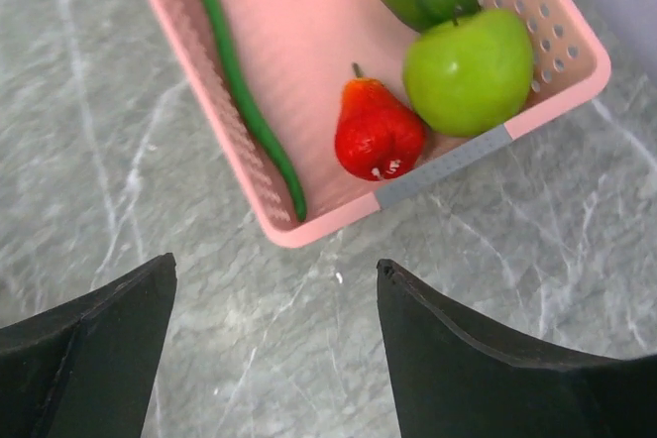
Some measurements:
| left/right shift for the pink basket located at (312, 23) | Right: 23 mm. |
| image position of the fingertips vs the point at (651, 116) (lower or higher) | Lower. |
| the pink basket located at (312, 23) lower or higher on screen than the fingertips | Higher. |
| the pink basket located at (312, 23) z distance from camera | 342 mm. |
